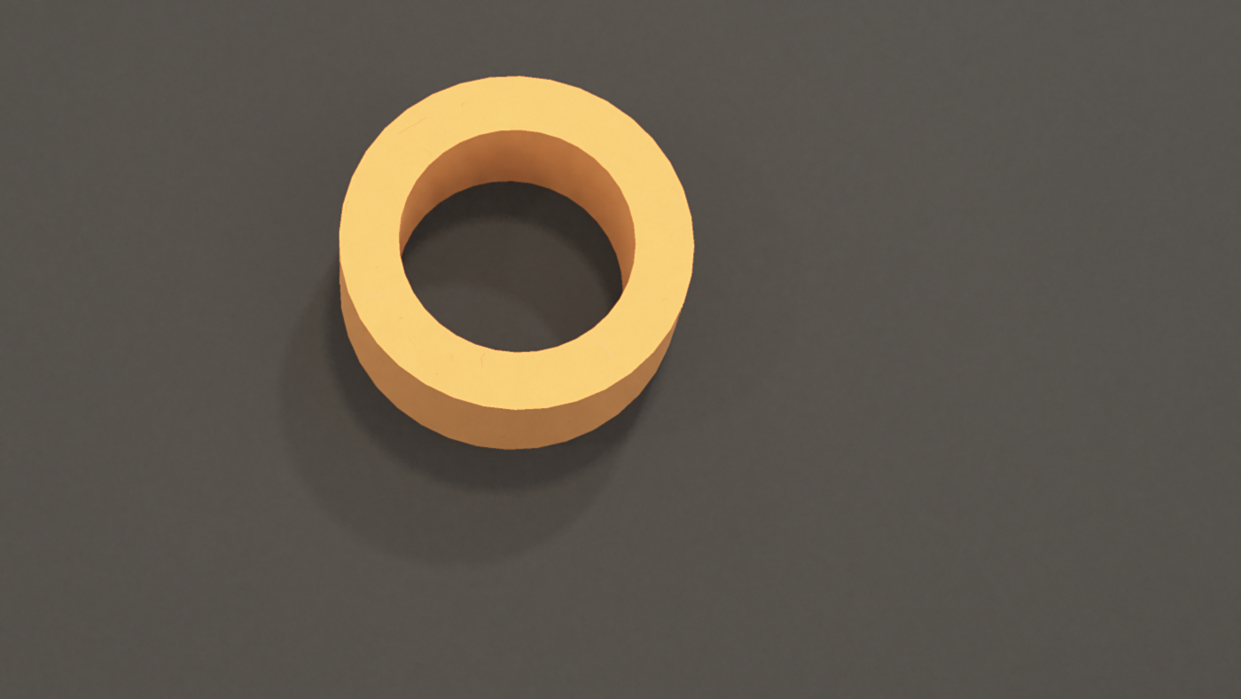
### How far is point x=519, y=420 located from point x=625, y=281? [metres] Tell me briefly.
Straight-line distance, point x=519, y=420 to point x=625, y=281: 0.030m.

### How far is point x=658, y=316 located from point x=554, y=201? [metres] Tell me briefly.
Straight-line distance, point x=658, y=316 to point x=554, y=201: 0.033m.

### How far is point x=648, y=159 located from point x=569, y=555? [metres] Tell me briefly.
Straight-line distance, point x=648, y=159 to point x=569, y=555: 0.055m.

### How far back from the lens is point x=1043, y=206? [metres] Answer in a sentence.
In camera coordinates, point x=1043, y=206 has a depth of 0.406m.

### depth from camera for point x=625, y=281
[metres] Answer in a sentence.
Relative to the camera, point x=625, y=281 sits at a depth of 0.392m.

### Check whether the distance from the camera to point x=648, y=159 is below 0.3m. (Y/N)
N

